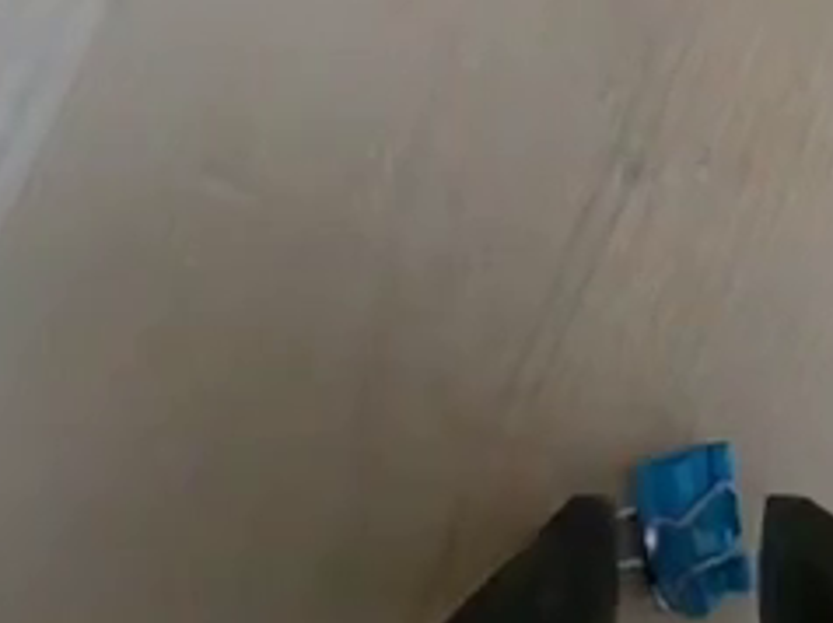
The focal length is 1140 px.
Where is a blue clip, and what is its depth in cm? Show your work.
Position in the image: (687, 540)
Edge pixels: (678, 451), (701, 617)
Apparent size = sqrt((701 - 678)^2 + (617 - 451)^2) = 168 px
True size ≈ 1.7 cm
Distance from the camera = focal length * true size / apparent size = 1140 * 1.7 / 168 = 11.5 cm
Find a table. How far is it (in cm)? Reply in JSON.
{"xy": [50, 127], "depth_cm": 9.6}
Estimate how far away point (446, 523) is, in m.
0.107
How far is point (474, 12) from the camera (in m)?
0.108
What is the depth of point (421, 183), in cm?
10.6
